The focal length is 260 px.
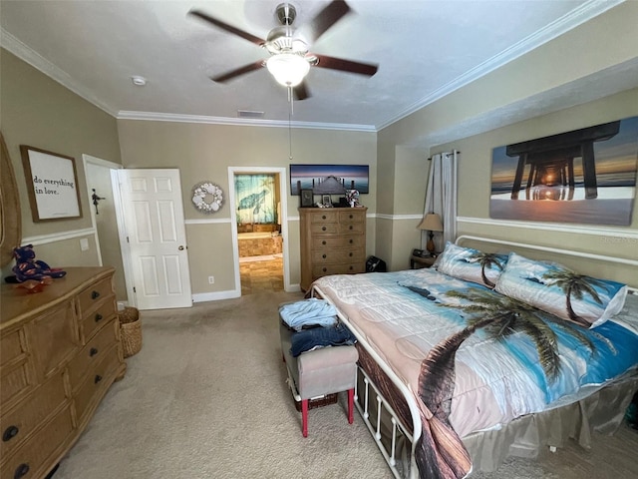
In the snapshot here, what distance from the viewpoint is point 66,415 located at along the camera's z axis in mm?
1604

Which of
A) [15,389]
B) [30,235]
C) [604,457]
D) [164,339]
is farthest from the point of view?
[164,339]

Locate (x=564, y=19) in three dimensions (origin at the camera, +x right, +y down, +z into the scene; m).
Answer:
(1.68, -1.50, 1.76)

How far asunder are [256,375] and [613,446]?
8.57ft

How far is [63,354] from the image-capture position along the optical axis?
1.60 meters

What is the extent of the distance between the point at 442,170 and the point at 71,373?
4.47m

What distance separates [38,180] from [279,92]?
2.37 meters

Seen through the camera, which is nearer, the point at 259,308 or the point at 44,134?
the point at 44,134

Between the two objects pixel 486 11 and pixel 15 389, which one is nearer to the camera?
pixel 15 389

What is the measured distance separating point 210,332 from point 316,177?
9.26ft

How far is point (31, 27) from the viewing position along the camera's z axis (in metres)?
1.80

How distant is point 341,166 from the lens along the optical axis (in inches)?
175

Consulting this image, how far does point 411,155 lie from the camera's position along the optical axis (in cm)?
409

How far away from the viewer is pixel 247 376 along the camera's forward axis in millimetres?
2408

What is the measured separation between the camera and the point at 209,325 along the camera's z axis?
339 centimetres

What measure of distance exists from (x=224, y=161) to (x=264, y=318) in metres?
2.47

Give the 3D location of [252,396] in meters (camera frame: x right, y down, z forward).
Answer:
(-0.56, 1.32, 2.16)

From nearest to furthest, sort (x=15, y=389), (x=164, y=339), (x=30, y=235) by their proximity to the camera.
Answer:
(x=15, y=389), (x=30, y=235), (x=164, y=339)

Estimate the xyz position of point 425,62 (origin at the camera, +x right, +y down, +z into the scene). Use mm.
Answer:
(966, -1610, 2338)

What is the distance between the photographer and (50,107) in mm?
2316

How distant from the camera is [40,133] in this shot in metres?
2.19

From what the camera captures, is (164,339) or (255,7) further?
(164,339)

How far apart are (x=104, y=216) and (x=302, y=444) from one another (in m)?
3.96
